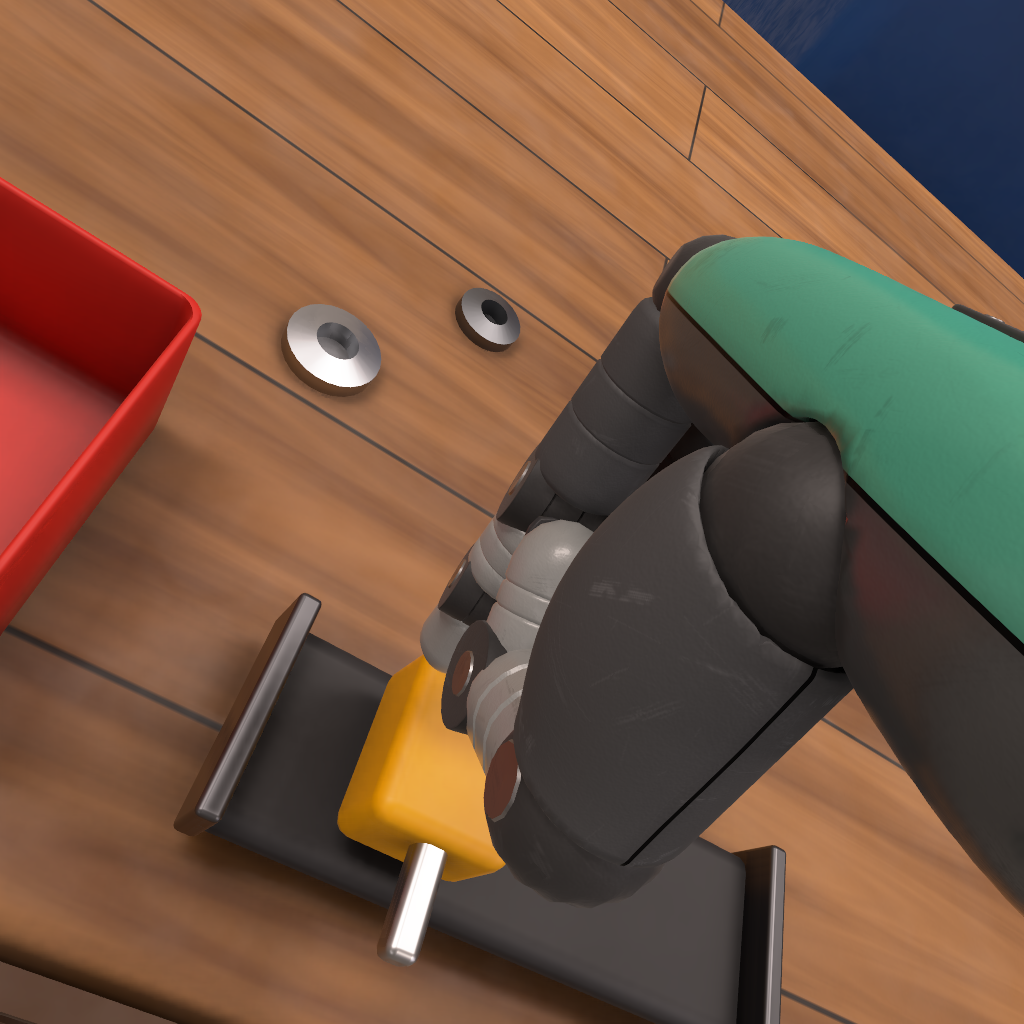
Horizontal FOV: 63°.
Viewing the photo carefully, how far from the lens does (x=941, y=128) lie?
1138mm

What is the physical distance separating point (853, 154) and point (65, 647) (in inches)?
35.69

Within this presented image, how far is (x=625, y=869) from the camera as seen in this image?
0.392 feet

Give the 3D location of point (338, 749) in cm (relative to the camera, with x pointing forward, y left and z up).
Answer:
(26.8, 5.6, -7.7)

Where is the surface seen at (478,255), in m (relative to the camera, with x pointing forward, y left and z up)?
(0.464, 0.019, 0.143)

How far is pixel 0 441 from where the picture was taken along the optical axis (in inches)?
10.89

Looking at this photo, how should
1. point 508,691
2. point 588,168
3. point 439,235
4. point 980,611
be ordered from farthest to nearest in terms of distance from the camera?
point 588,168
point 439,235
point 508,691
point 980,611

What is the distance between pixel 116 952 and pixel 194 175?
1.031 ft

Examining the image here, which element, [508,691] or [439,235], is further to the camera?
[439,235]

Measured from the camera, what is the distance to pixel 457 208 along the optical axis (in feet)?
1.552

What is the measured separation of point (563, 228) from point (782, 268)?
42.4cm

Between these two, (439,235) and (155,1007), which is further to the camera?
(439,235)

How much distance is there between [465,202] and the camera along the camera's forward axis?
1.574 feet

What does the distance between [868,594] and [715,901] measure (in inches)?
11.06

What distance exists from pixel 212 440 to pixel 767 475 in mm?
273

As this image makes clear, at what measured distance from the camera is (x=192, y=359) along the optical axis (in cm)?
33.5

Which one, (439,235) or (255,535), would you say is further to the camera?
(439,235)

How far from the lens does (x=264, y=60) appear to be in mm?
440

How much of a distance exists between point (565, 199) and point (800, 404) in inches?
18.80

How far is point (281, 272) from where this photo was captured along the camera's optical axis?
38.1 cm

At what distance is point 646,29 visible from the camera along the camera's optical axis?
2.408 ft

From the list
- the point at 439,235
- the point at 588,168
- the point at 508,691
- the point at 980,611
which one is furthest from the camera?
the point at 588,168

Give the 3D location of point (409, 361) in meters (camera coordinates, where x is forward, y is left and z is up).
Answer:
(0.400, 0.049, 0.072)
